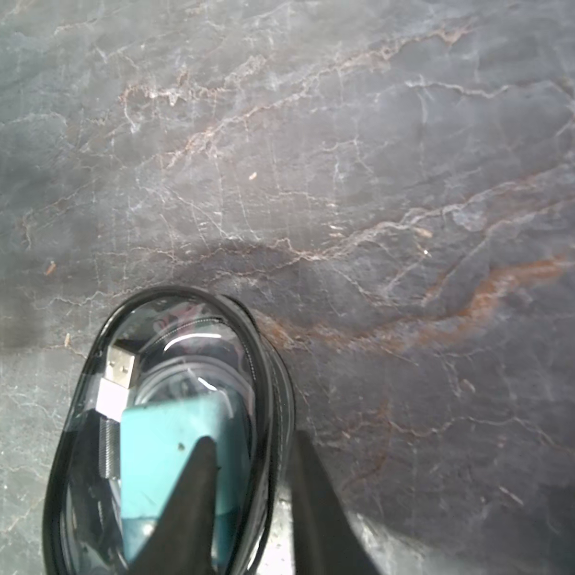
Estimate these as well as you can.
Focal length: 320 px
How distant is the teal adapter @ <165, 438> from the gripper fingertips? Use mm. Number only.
30

